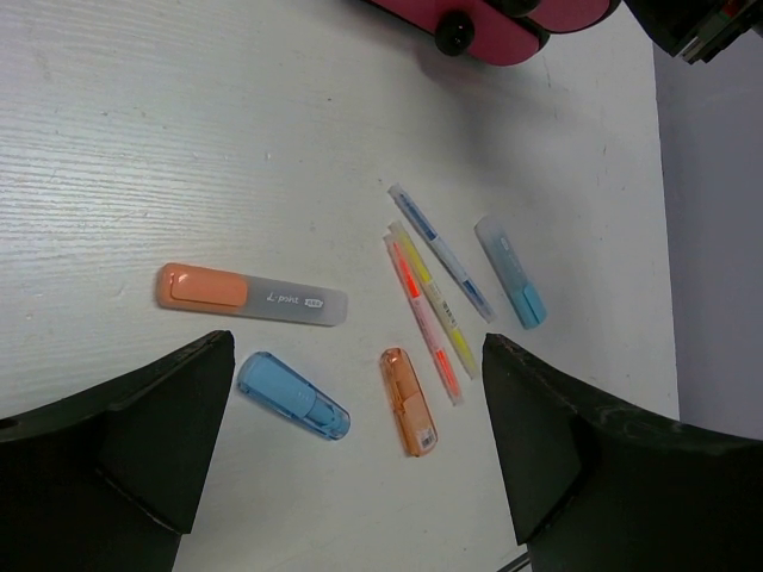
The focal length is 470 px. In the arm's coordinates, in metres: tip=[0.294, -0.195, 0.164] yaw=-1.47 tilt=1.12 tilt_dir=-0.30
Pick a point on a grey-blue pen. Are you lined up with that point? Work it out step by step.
Grey-blue pen: pixel (403, 201)
Going straight down, the gripper lands at: (198, 339)
Gap right in the picture ≈ 0.146 m
Gap up in the picture ≈ 0.105 m
Picture right, in the arm's axes = (cos(yaw), sin(yaw)) = (cos(-1.47), sin(-1.47)) = (0.101, -0.995)
Picture up, in the arm's axes = (-sin(yaw), cos(yaw)) = (0.995, 0.101)
Move = gap right · picture right + gap up · picture up = 0.146 · (0.101, -0.995) + 0.105 · (0.995, 0.101) = (0.119, -0.135) m
New position = tip + move = (0.294, -0.195) + (0.119, -0.135) = (0.413, -0.330) m
Length of the move = √(0.119² + (-0.135)²) = 0.180 m
Lined up (within 0.02 m)? 0.180 ≥ 0.02, so no
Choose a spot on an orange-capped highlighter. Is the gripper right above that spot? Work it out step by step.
Orange-capped highlighter: pixel (194, 288)
Going straight down, the gripper lands at: (198, 339)
Gap right in the picture ≈ -0.009 m
Gap up in the picture ≈ 0.027 m
Picture right, in the arm's axes = (cos(yaw), sin(yaw)) = (cos(-1.47), sin(-1.47)) = (0.101, -0.995)
Picture up, in the arm's axes = (-sin(yaw), cos(yaw)) = (0.995, 0.101)
Move = gap right · picture right + gap up · picture up = -0.009 · (0.101, -0.995) + 0.027 · (0.995, 0.101) = (0.026, 0.012) m
New position = tip + move = (0.294, -0.195) + (0.026, 0.012) = (0.320, -0.183) m
Length of the move = √(0.026² + 0.012²) = 0.029 m
Lined up (within 0.02 m)? 0.029 ≥ 0.02, so no
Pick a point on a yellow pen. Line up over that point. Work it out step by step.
Yellow pen: pixel (401, 235)
Going straight down, the gripper lands at: (198, 339)
Gap right in the picture ≈ 0.144 m
Gap up in the picture ≈ 0.078 m
Picture right, in the arm's axes = (cos(yaw), sin(yaw)) = (cos(-1.47), sin(-1.47)) = (0.101, -0.995)
Picture up, in the arm's axes = (-sin(yaw), cos(yaw)) = (0.995, 0.101)
Move = gap right · picture right + gap up · picture up = 0.144 · (0.101, -0.995) + 0.078 · (0.995, 0.101) = (0.092, -0.135) m
New position = tip + move = (0.294, -0.195) + (0.092, -0.135) = (0.386, -0.330) m
Length of the move = √(0.092² + (-0.135)²) = 0.163 m
Lined up before the move (within 0.02 m)? 0.163 ≥ 0.02, so no
